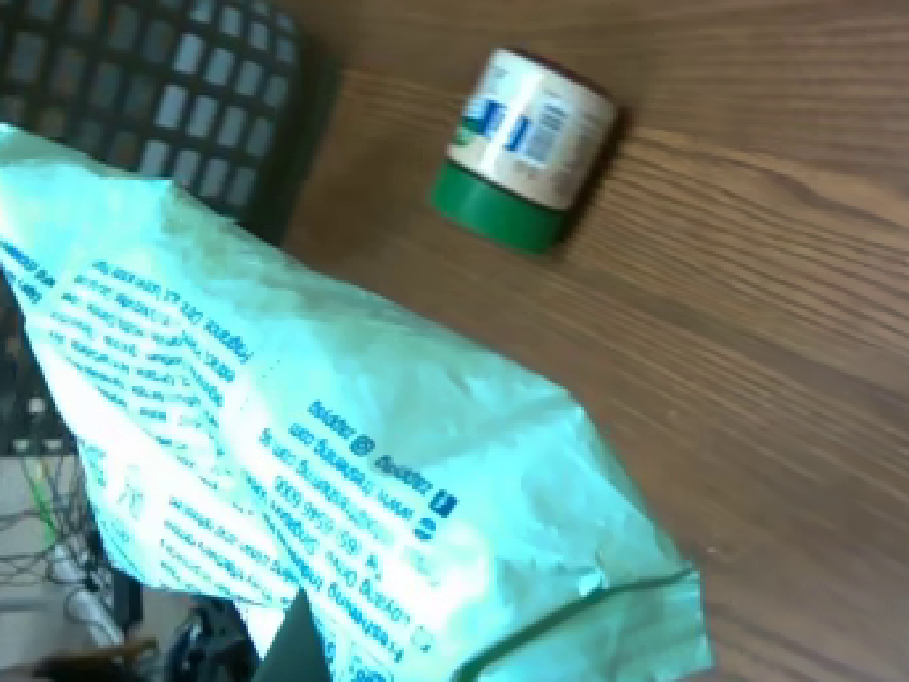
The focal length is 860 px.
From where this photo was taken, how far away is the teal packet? 8.1 centimetres
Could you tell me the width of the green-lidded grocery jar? 6.4 centimetres
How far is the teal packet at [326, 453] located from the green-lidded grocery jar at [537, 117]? 33.2 centimetres
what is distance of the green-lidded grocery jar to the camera 39.1 centimetres
